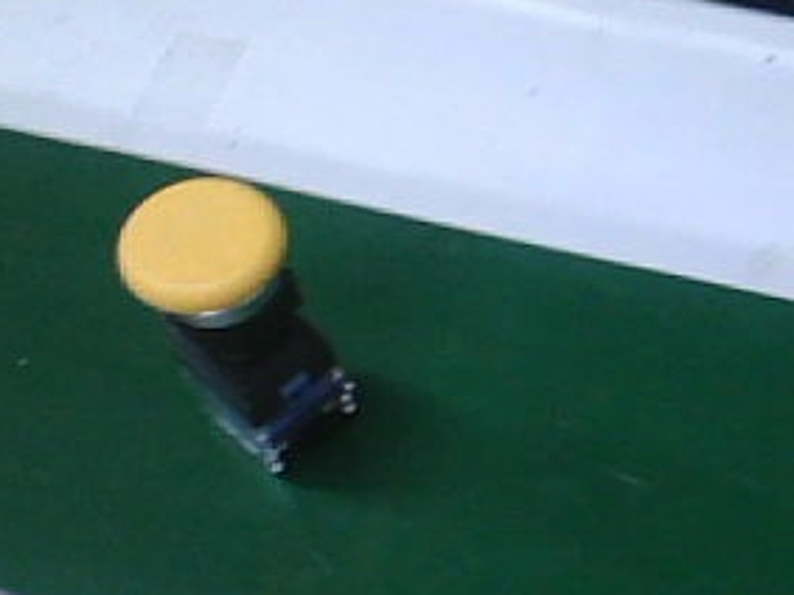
* **the yellow button width across:** 1.5 inches
